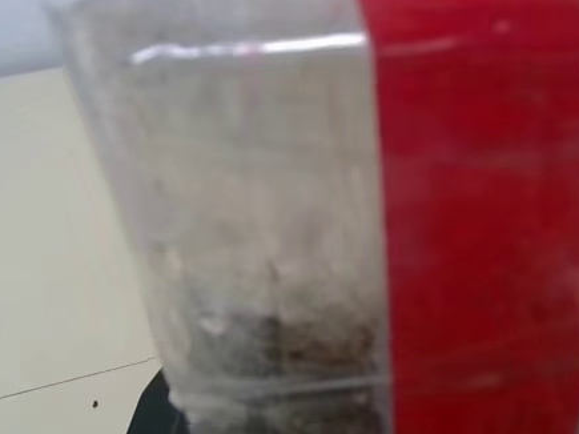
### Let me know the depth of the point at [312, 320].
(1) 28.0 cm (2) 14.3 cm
2

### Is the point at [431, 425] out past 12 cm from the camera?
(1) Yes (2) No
2

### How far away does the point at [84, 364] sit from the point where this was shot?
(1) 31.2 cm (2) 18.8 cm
2

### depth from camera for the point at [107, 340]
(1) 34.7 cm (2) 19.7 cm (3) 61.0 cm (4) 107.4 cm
2

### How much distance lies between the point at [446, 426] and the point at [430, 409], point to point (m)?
0.004 m

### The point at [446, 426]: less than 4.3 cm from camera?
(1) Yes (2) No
2

